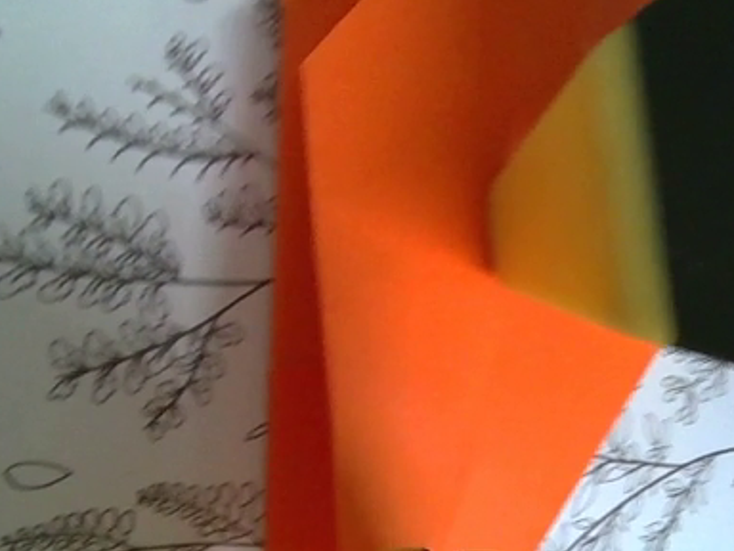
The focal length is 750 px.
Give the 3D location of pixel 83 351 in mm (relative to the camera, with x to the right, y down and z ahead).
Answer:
(-35, 9, 94)

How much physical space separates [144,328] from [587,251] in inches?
2.24

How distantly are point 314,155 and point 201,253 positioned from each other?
0.022 m

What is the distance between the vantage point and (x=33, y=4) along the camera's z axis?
0.298 feet

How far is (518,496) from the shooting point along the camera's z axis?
13.6 cm

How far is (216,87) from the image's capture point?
103mm

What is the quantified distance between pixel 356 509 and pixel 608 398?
0.061 m

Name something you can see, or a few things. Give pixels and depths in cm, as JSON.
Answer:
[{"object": "sheet", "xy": [423, 291], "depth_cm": 12.0}]

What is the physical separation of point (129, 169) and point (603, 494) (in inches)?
4.43

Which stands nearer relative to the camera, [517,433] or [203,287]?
[203,287]

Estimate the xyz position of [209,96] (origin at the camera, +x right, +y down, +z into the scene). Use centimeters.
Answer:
(-2.1, -2.4, 10.3)

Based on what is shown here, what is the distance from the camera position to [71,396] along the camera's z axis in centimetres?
9.4

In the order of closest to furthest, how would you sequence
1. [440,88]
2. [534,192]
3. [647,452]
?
[534,192]
[440,88]
[647,452]

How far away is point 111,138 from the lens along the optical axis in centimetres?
9.6

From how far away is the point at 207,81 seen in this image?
4.04 inches

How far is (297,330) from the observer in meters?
0.110

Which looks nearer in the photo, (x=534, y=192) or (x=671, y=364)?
(x=534, y=192)

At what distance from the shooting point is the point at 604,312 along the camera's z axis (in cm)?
8.4
